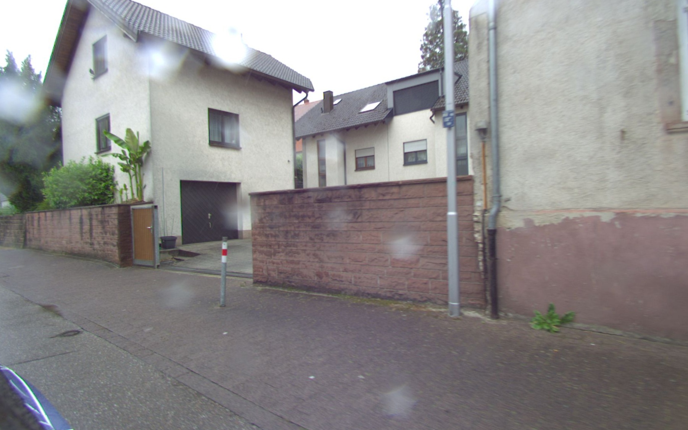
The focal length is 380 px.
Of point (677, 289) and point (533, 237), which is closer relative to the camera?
point (677, 289)

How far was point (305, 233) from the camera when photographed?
643 centimetres

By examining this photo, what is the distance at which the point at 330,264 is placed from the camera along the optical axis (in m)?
6.11

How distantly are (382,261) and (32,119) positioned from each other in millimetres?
17466

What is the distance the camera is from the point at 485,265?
15.5 ft

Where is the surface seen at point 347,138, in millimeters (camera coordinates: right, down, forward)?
(231, -4737, 24133)

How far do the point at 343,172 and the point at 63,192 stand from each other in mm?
15047

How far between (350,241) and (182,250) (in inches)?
321

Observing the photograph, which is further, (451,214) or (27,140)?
(27,140)

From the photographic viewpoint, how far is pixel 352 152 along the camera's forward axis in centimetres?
2393

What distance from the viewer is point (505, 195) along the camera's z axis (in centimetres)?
451

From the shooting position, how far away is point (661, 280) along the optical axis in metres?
3.53

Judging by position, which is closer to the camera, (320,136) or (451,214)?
(451,214)

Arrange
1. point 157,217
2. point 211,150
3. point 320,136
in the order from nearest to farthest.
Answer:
point 157,217 → point 211,150 → point 320,136

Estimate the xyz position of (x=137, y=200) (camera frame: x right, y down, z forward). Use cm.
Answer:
(-661, -46, 1207)

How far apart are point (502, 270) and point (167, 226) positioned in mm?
10635

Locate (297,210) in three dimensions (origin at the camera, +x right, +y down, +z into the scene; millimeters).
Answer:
(-801, -70, 6522)

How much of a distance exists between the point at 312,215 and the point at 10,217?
20.3m

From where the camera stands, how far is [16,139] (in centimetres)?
1538

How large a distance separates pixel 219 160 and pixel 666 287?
1277 cm

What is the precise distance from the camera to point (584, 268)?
400cm

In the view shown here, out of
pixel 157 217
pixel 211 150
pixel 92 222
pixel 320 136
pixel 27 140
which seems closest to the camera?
pixel 157 217

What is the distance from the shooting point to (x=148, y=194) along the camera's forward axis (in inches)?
464
